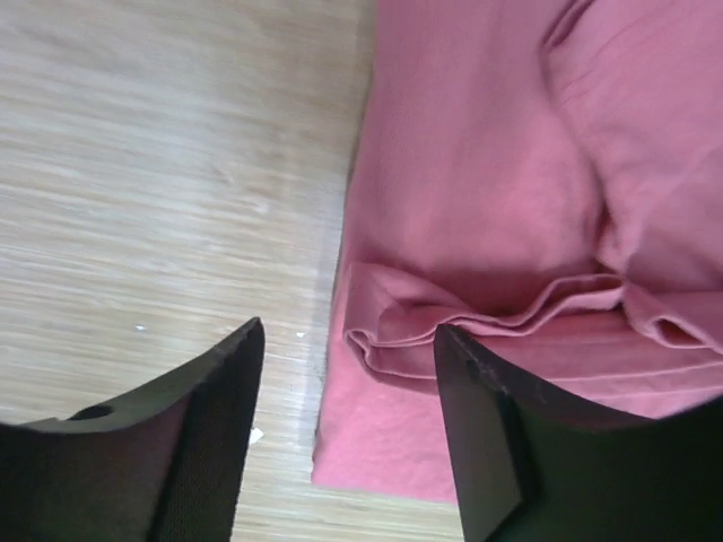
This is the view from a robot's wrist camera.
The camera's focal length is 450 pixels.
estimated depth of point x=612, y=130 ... 16cm.
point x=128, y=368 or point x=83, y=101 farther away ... Point x=128, y=368.
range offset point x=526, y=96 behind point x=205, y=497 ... 7cm.
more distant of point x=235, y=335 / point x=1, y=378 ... Point x=1, y=378.
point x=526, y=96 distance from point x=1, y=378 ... 30cm.
